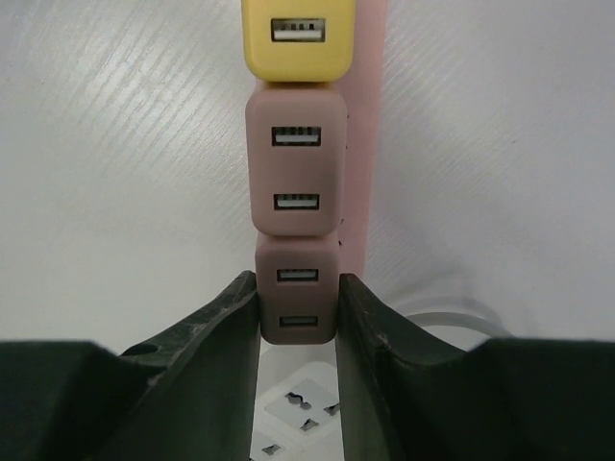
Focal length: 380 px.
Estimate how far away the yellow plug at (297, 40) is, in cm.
8.0
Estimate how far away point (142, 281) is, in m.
0.20
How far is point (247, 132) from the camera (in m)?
0.09
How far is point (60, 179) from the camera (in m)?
0.17
